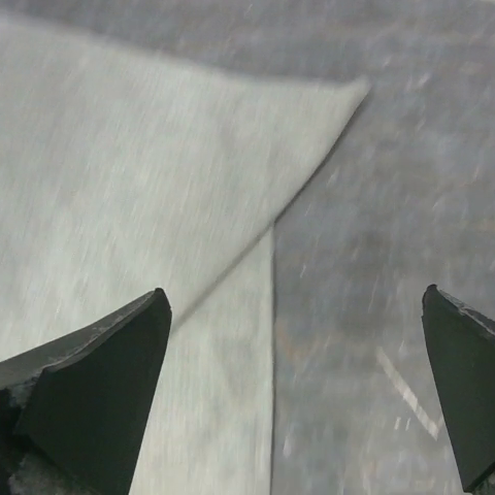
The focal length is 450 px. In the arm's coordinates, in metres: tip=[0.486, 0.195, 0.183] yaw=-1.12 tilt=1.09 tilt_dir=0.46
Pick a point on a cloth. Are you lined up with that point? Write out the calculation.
Cloth: pixel (88, 167)
Where the gripper would land if it went straight down: (301, 320)
Gap right in the image ≈ -0.162 m
Gap up in the image ≈ 0.114 m
Image right, in the arm's axes = (cos(yaw), sin(yaw)) = (cos(-1.12), sin(-1.12)) = (0.436, -0.900)
Image up, in the arm's axes = (-sin(yaw), cos(yaw)) = (0.900, 0.436)
Move = gap right × image right + gap up × image up = -0.162 × (0.436, -0.900) + 0.114 × (0.900, 0.436) = (0.032, 0.196) m
New position = tip + move = (0.486, 0.195) + (0.032, 0.196) = (0.518, 0.391) m
Length of the move = √(0.032² + 0.196²) = 0.199 m
Lined up (within 0.02 m)? 0.199 ≥ 0.02, so no
